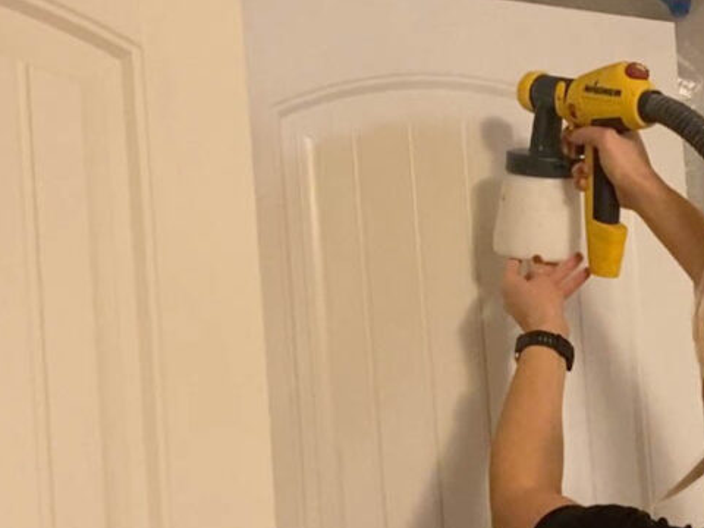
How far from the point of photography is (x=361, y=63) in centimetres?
119

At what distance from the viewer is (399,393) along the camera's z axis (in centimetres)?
120

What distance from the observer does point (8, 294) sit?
831 millimetres

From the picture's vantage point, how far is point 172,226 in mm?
887

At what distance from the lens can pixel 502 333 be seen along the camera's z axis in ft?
4.18

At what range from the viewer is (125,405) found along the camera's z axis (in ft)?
2.88

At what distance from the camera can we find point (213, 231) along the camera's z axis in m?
0.90

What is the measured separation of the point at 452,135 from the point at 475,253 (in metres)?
0.12

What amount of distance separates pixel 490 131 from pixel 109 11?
510mm

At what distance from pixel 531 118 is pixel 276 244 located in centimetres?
34

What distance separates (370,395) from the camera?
1183 mm

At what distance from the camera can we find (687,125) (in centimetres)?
113

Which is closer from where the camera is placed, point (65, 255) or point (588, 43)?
point (65, 255)

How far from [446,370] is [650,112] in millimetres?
319

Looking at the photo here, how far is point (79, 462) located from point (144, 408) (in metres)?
0.06

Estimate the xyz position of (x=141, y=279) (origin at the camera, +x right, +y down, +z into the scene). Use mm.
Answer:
(-143, 11, 880)

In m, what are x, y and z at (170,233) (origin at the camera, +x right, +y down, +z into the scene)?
(-0.12, -0.02, 0.89)

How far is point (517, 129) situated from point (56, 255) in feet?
1.94

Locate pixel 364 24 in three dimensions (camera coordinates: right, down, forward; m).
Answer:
(0.01, -0.22, 1.19)

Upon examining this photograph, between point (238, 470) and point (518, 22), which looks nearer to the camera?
point (238, 470)

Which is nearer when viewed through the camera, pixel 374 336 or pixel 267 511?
pixel 267 511
